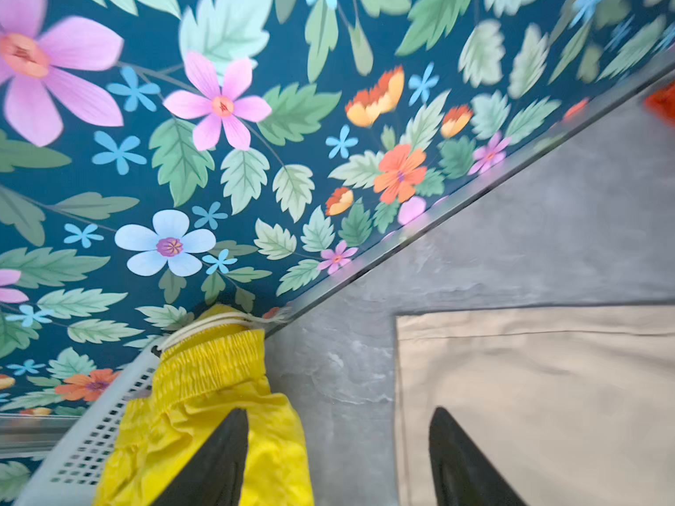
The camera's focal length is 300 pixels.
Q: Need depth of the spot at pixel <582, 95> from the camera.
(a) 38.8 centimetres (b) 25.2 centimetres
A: a
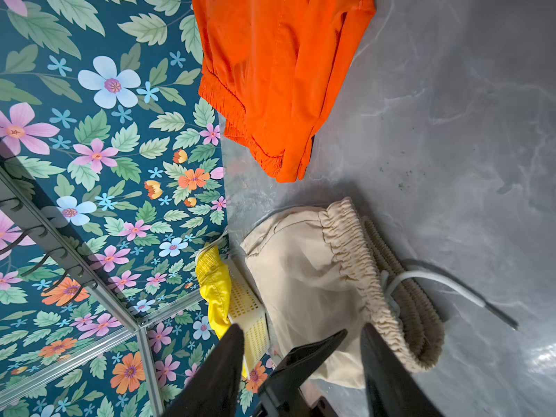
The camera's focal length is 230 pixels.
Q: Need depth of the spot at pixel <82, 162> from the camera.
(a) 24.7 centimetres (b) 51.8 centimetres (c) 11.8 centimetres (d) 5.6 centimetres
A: b
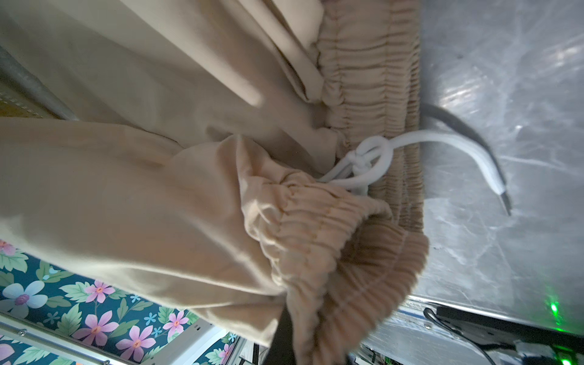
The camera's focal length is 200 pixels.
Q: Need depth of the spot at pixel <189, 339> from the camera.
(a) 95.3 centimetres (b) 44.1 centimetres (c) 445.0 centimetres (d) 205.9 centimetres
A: b
